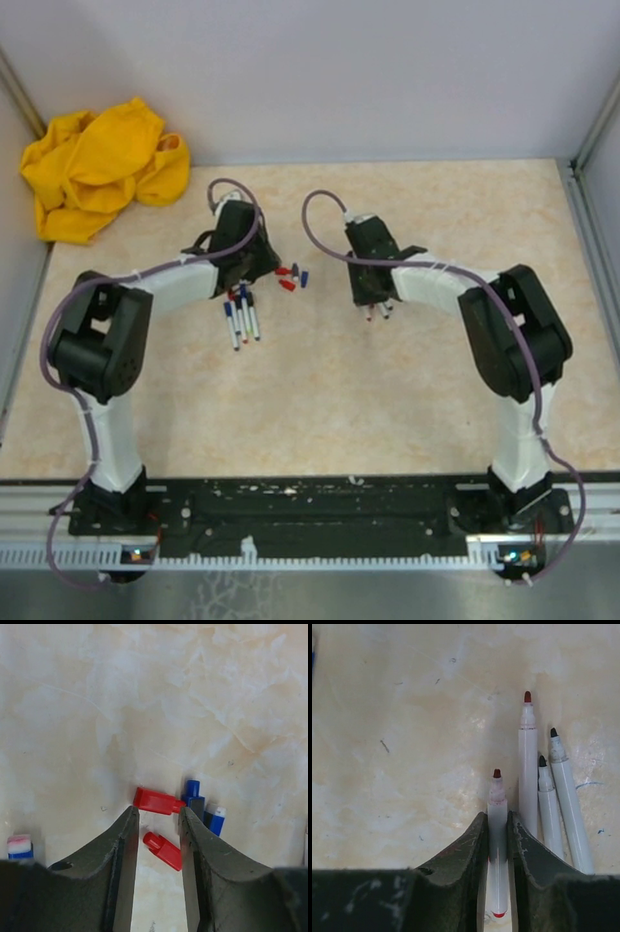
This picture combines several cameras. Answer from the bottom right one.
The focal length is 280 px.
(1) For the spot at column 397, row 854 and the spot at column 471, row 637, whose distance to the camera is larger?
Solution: the spot at column 397, row 854
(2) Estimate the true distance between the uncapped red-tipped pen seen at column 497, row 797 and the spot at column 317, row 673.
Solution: 4.3 inches
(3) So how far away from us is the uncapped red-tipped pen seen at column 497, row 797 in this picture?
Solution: 5.4 inches
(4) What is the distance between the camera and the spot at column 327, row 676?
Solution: 5.8 inches
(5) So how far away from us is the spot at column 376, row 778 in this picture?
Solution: 6.2 inches
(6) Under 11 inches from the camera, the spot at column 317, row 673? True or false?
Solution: true
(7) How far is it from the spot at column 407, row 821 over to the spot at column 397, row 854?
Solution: 0.9 inches
